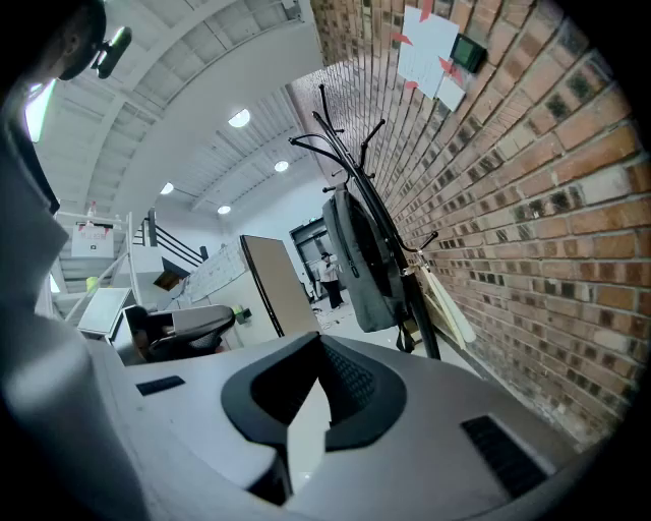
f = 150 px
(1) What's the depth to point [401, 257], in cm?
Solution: Approximately 45.2 centimeters.
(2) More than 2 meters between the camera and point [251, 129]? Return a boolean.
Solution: true
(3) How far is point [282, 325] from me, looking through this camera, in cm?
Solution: Maybe 151.8 centimeters.
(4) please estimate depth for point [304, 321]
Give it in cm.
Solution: About 192.7 centimeters from the camera.
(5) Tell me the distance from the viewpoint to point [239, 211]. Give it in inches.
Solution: Point [239, 211] sits about 233.2 inches away.
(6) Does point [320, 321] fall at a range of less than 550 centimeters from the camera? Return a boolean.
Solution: true
